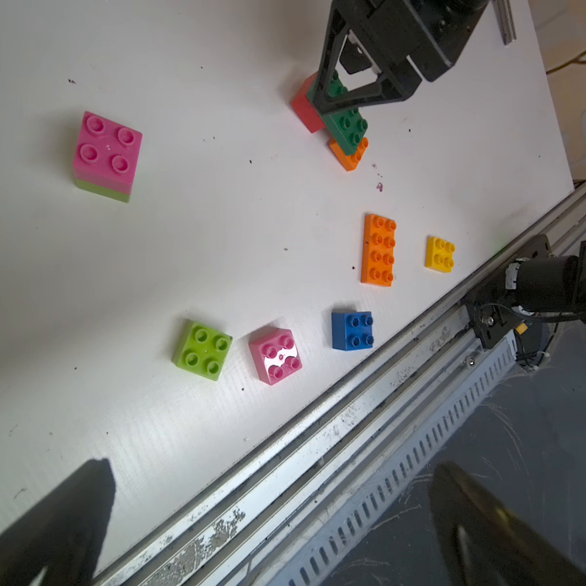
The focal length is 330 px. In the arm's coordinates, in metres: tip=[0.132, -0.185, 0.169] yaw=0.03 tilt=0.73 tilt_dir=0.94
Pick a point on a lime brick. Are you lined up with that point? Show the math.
Lime brick: pixel (203, 351)
Where the gripper would land if lowered straight down: (165, 385)
Gap right in the picture ≈ 0.022 m
Gap up in the picture ≈ 0.023 m
Picture right, in the arm's axes = (cos(yaw), sin(yaw)) = (cos(0.03), sin(0.03)) = (1.000, 0.030)
Picture up, in the arm's axes = (-sin(yaw), cos(yaw)) = (-0.030, 1.000)
Move = gap right × picture right + gap up × picture up = 0.022 × (1.000, 0.030) + 0.023 × (-0.030, 1.000) = (0.021, 0.024) m
Target = tip + move = (0.132, -0.185) + (0.021, 0.024) = (0.153, -0.161) m
Length of the move = √(0.021² + 0.024²) = 0.032 m
Lined up (within 0.02 m)? 0.032 ≥ 0.02, so no
